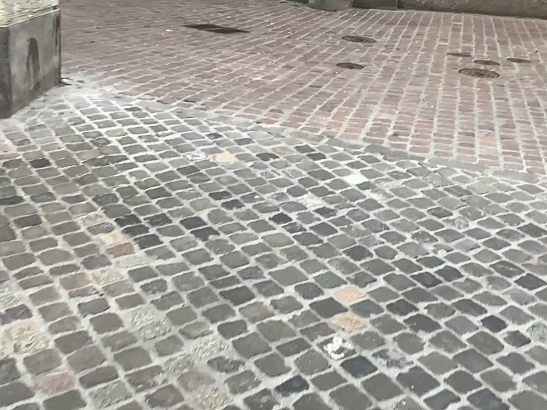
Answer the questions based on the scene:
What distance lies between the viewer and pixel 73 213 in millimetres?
3056

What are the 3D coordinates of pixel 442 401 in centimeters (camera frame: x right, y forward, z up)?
(46, 207, -53)

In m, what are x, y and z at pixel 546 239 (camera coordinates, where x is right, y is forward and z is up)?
(1.04, 2.97, -0.13)

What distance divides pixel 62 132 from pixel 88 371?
1895mm

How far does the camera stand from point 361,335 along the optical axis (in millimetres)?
2350

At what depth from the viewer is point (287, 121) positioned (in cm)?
414

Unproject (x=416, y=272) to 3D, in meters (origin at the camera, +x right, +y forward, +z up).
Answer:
(0.50, 2.70, -0.23)

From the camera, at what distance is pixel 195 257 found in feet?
9.01

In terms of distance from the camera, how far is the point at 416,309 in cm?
249

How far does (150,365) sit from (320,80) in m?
3.15

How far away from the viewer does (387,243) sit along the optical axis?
9.47 ft

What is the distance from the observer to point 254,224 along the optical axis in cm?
298

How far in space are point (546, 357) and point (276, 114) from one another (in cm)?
233

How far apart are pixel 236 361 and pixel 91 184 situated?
1.36 metres

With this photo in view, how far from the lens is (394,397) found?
2.09 meters

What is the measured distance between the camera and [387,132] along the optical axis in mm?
4069
